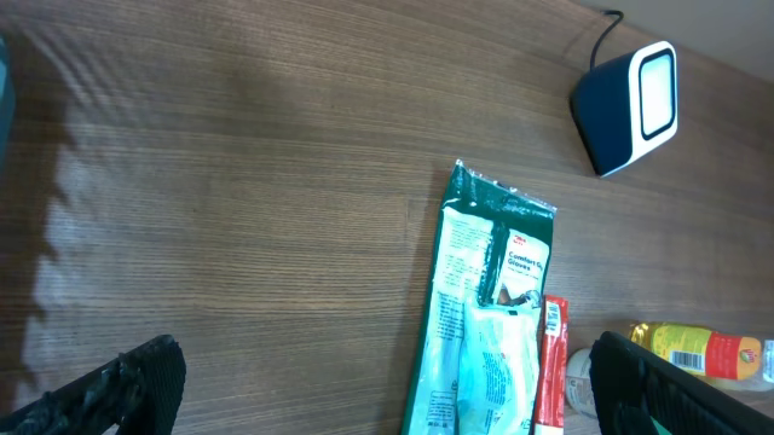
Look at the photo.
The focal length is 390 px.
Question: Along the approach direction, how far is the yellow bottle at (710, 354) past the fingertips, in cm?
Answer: 20.8 centimetres.

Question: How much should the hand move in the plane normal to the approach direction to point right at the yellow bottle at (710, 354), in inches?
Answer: Right 12.2 inches, down 8.3 inches.

